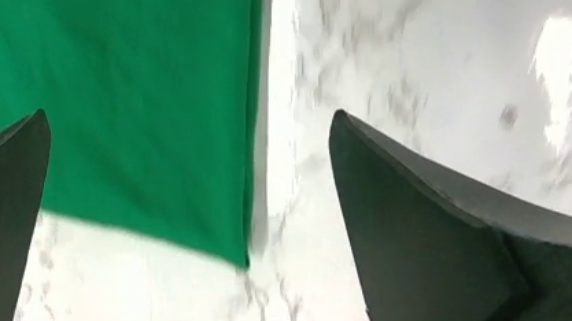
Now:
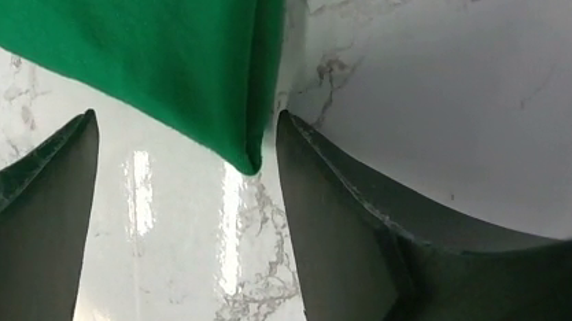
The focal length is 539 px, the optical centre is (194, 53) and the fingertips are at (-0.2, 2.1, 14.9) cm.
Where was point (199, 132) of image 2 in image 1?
[208, 243]
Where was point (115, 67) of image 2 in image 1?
[152, 220]
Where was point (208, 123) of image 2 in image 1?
[215, 237]
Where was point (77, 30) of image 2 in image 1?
[126, 201]
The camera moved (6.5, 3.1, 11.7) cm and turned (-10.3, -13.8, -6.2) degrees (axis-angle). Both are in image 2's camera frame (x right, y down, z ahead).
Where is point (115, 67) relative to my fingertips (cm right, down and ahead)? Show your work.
Same point in image 1: (152, 220)
Lens distortion: small
Corrected for the turn = (152, 220) rotated by (10.3, 13.8, 6.2) degrees = (270, 121)
Parallax in x = 270 - 115 = 155 px
Pixels from centre = 270 - 194 = 76 px
Depth = (focal length * move right - pixels from centre * move ahead) / parallax = (539 * 6.5 - 76 * 11.7) / 155 = (3503.5 - 889.2) / 155 = 2614.3 / 155 = 16.9 cm
Right of the camera = (x - centre x) * depth / focal length = (115 - 194) * 16.9 / 539 = -2.5 cm
Down from the camera = (y - centre y) * depth / focal length = (67 - 53) * 16.9 / 539 = 0.4 cm
Offset = (right, down, depth) - fingertips = (-2.5, 0.4, 16.9) - (-0.2, 2.1, 14.9) = (-2.3, -1.7, 2.0) cm
If I closed now, would that point be between the fingertips? no
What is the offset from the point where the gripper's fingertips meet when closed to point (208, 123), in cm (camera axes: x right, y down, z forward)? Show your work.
Same point in image 1: (215, 237)
Lens distortion: small
Corrected for the turn = (215, 237) rotated by (10.3, 13.8, 6.2) degrees = (330, 146)
Parallax in x = 330 - 208 = 122 px
Pixels from centre = 330 - 194 = 136 px
Depth = (focal length * move right - pixels from centre * move ahead) / parallax = (539 * 6.5 - 136 * 11.7) / 122 = (3503.5 - 1591.2) / 122 = 1912.3 / 122 = 15.7 cm
Right of the camera = (x - centre x) * depth / focal length = (208 - 194) * 15.7 / 539 = 0.4 cm
Down from the camera = (y - centre y) * depth / focal length = (123 - 53) * 15.7 / 539 = 2.0 cm
Offset = (right, down, depth) - fingertips = (0.4, 2.0, 15.7) - (-0.2, 2.1, 14.9) = (0.6, -0.1, 0.8) cm
If I closed now, would that point be between the fingertips? maybe
